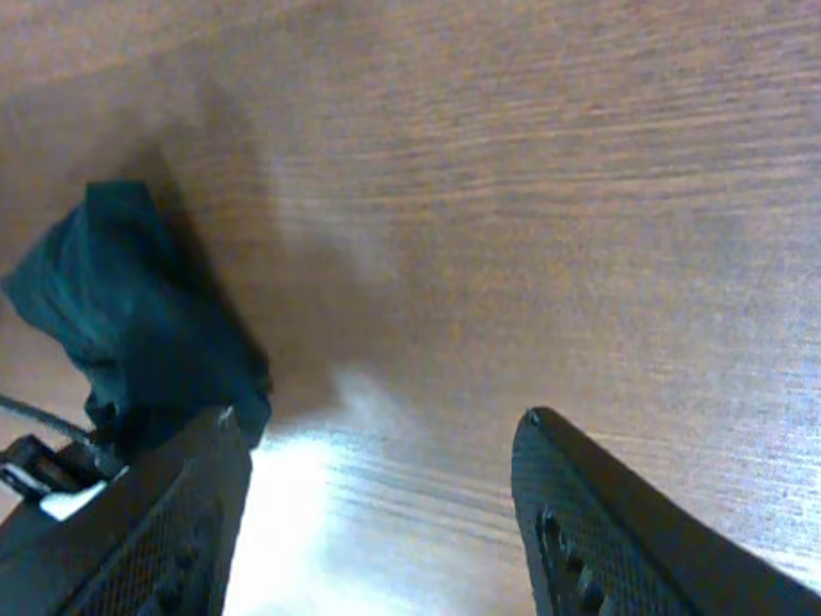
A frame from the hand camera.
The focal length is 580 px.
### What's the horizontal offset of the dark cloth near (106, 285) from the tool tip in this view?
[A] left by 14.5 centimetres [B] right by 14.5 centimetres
[A] left by 14.5 centimetres

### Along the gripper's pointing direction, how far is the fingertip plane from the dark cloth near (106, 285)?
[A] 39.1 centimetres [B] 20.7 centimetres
[B] 20.7 centimetres

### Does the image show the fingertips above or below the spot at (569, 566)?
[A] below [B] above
[B] above

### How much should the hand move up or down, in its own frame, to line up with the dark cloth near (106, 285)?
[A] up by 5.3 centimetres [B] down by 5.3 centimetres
[B] down by 5.3 centimetres

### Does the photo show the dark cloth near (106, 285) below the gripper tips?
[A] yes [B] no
[B] no

